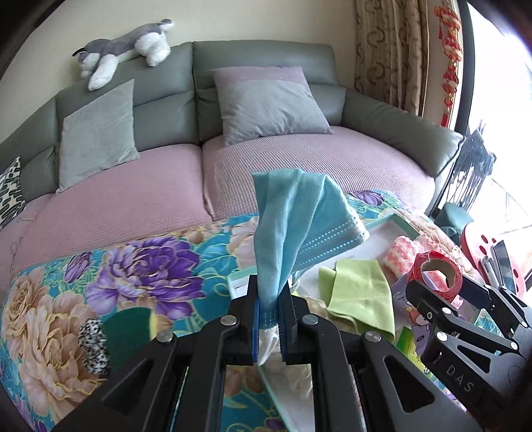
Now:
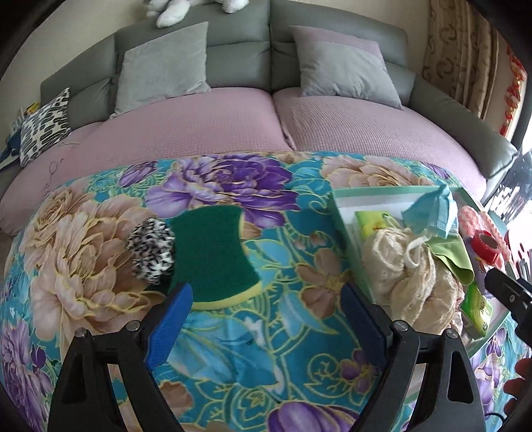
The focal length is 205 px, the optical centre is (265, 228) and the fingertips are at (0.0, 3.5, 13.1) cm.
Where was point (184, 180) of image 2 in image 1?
[111, 275]
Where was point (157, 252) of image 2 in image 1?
[95, 354]
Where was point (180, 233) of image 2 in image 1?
[109, 335]
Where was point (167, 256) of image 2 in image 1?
[102, 357]
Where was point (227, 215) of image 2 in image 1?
[141, 317]
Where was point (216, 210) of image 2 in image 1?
[133, 312]
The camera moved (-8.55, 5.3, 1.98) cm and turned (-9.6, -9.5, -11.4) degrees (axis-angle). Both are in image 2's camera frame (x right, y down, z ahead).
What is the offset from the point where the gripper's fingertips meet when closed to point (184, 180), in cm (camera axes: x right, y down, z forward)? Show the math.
In image 1: (111, 275)
Lens distortion: too large to triangulate
Depth by eye ≈ 27.1 cm
Right of the camera ≈ -11.6 cm
Down from the camera ≈ -7.0 cm
From the fingertips = (right, down, depth) − fingertips = (-11.6, -7.0, 27.1) − (0.0, 3.5, 13.1) = (-11.6, -10.5, 14.0) cm
Between the fingers? no
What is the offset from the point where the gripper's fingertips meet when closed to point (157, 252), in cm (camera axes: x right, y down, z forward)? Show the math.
In image 1: (95, 354)
Lens distortion: too large to triangulate
Depth by eye ≈ 15.6 cm
Right of the camera ≈ -9.1 cm
Down from the camera ≈ 2.0 cm
From the fingertips = (right, down, depth) − fingertips = (-9.1, 2.0, 15.6) − (0.0, 3.5, 13.1) = (-9.1, -1.5, 2.5) cm
Between the fingers? no
